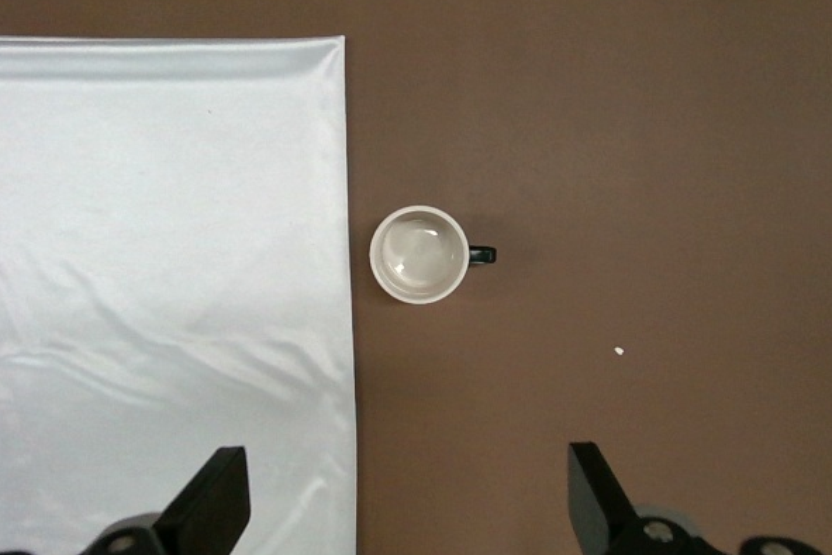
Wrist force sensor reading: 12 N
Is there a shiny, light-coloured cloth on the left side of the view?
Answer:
Yes, there is
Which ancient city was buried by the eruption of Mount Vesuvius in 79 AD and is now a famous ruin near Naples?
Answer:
Pompeii
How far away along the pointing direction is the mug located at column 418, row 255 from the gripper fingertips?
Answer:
Roughly 43.9cm
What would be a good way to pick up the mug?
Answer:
Gently, by its handle or rim
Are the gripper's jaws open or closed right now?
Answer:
Open
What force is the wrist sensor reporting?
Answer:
The wrist sensor is reporting a force of 12 N.
